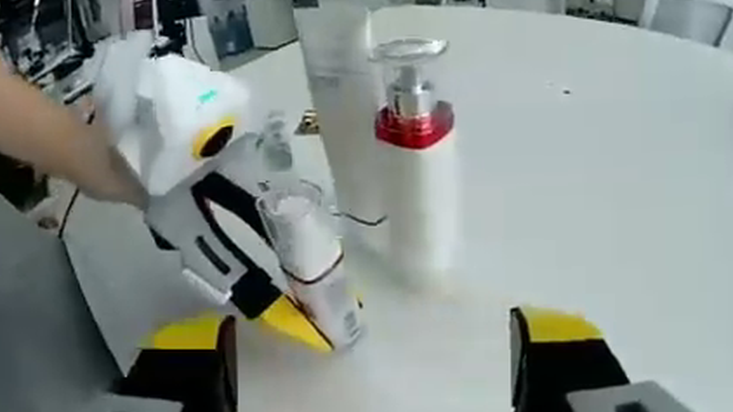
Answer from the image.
<question>Let's figure out how wide the tall red-collared bottle is. Roughly is fine.</question>
<answer>Around 5 cm across.</answer>
